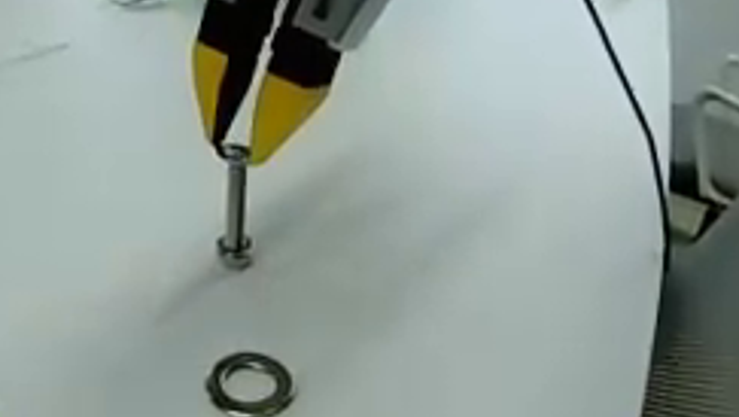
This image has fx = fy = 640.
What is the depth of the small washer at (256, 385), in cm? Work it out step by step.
True size ~ 3.5 cm
Edge pixels: (208, 385), (293, 385)
Size in the image = 293 - 208 = 85 px
Depth = focal length * true size / size in the image = 640 * 3.5 / 85 = 26.4 cm
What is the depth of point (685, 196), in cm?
112.0
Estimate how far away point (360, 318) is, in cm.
29.7
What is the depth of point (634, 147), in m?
0.526
